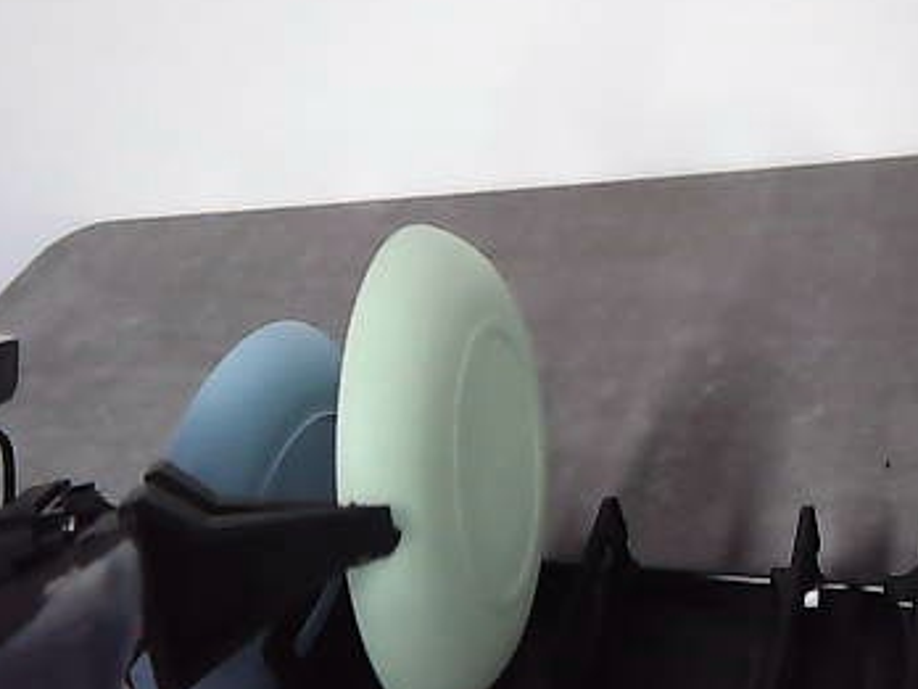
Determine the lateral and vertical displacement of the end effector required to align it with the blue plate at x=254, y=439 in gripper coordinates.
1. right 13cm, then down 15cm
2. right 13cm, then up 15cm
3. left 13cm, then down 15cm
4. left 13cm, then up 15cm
3

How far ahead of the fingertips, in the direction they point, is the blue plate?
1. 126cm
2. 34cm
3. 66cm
2

